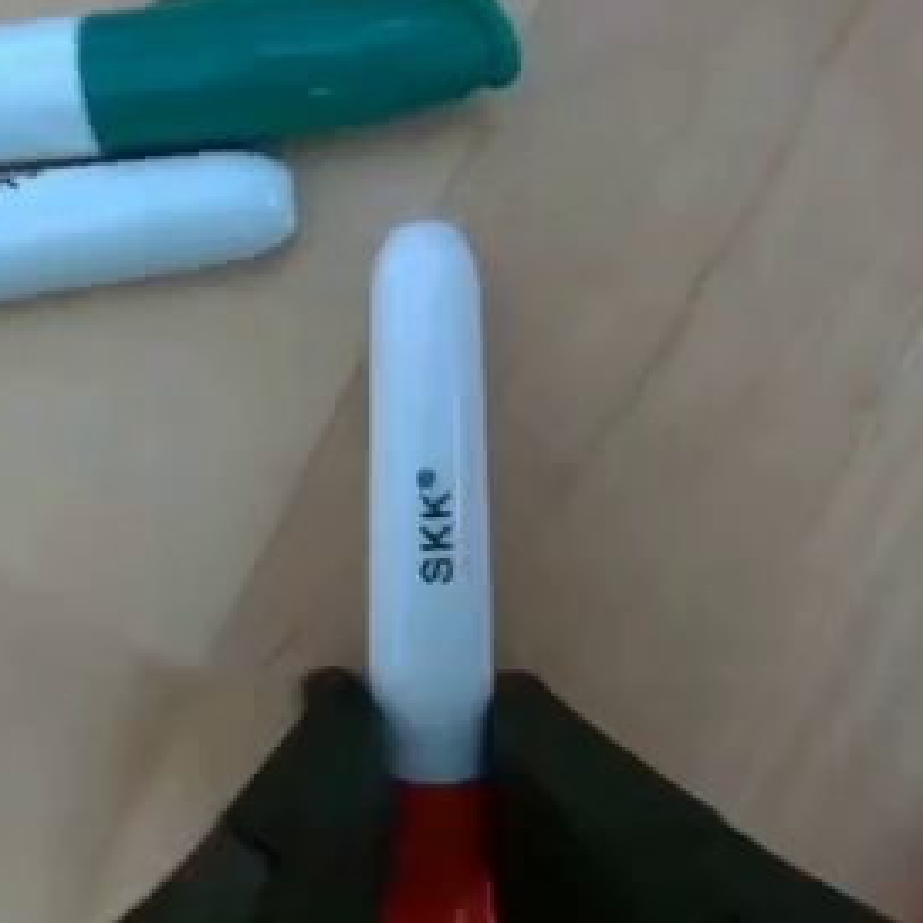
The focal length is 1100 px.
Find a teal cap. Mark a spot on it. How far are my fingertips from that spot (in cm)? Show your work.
Where the fingertips would meet: pixel (417, 720), depth ≈ 11.0 cm
Teal cap: pixel (282, 55), depth ≈ 8.8 cm
Forward = object depth - fingertip depth = 8.8 - 11.0 = -2.2 cm
Right of the fingertips ≈ -1.3 cm
Down from the fingertips ≈ -5.7 cm
Total distance = sqrt(forward^2 + right^2 + down^2) = sqrt((-2.2)^2 + (-1.3)^2 + (-5.7)^2) = 6.2 cm
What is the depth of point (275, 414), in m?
0.10
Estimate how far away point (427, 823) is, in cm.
9.4
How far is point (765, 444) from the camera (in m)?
0.10
